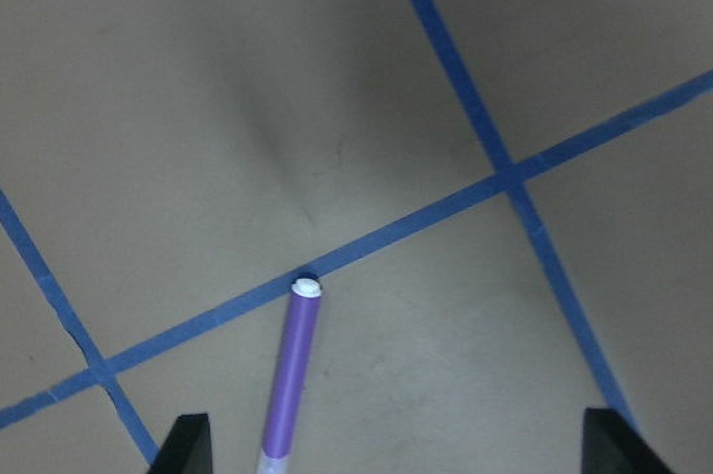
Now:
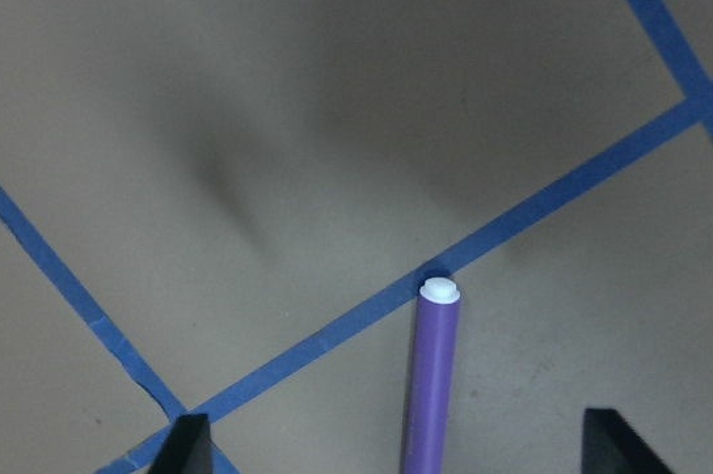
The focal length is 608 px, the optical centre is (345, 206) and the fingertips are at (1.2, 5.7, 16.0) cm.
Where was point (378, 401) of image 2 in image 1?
[253, 370]
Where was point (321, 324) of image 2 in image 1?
[216, 303]
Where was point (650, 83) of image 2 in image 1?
[471, 158]
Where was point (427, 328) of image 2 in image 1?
[293, 315]
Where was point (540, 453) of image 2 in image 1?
[372, 427]
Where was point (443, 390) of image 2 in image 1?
[300, 365]
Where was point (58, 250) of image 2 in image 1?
[22, 218]
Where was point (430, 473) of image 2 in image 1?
[284, 431]
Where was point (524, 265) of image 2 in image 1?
[373, 277]
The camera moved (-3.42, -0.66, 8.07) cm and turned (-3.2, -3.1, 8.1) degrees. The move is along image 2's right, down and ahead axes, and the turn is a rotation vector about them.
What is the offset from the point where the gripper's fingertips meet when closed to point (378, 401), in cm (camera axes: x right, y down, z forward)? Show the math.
In image 1: (253, 370)
Lens distortion: small
With the camera's turn undone = (253, 370) rotated by (3.2, 3.1, -8.1) degrees = (308, 342)
Parallax in x = 308 - 378 = -70 px
Pixels from centre = 308 - 345 = -37 px
Depth = (focal length · move right - pixels from centre · move ahead) / parallax = (608 · (-3.42) - (-37) · 8.07) / (-70) = (-2079.36 - (-298.59)) / (-70) = -1780.77 / (-70) = 25.4 cm
Right of the camera = (x - centre x) · depth / focal length = (378 - 345) · 25.4 / 608 = 1.4 cm
Down from the camera = (y - centre y) · depth / focal length = (401 - 206) · 25.4 / 608 = 8.1 cm
From the fingertips = (right, down, depth) - fingertips = (1.4, 8.1, 25.4) - (1.2, 5.7, 16.0) = (0.2, 2.4, 9.4) cm
Between the fingers? no
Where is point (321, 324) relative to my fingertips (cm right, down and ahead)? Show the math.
In image 1: (216, 303)
Lens distortion: small
With the camera's turn undone = (216, 303) rotated by (3.2, 3.1, -8.1) degrees = (263, 282)
Parallax in x = 263 - 321 = -58 px
Pixels from centre = 263 - 345 = -82 px
Depth = (focal length · move right - pixels from centre · move ahead) / parallax = (608 · (-3.42) - (-82) · 8.07) / (-58) = (-2079.36 - (-661.74)) / (-58) = -1417.62 / (-58) = 24.4 cm
Right of the camera = (x - centre x) · depth / focal length = (321 - 345) · 24.4 / 608 = -1.0 cm
Down from the camera = (y - centre y) · depth / focal length = (324 - 206) · 24.4 / 608 = 4.7 cm
From the fingertips = (right, down, depth) - fingertips = (-1.0, 4.7, 24.4) - (1.2, 5.7, 16.0) = (-2.2, -1.0, 8.4) cm
Between the fingers? no
